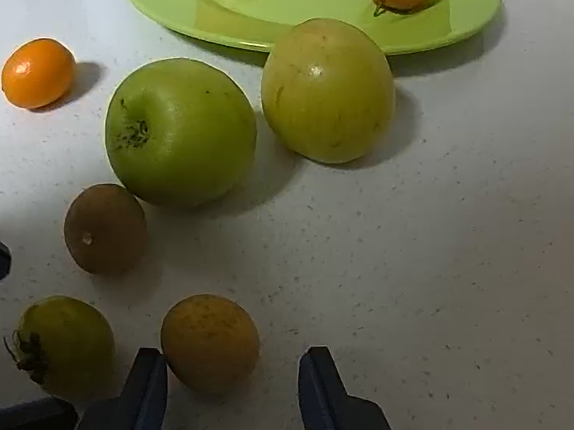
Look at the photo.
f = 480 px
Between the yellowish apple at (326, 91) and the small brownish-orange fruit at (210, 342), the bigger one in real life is the yellowish apple.
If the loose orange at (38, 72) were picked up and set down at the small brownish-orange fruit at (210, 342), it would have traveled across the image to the right.
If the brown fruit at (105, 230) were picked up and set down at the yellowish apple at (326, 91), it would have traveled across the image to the right.
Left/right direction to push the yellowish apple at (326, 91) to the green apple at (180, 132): left.
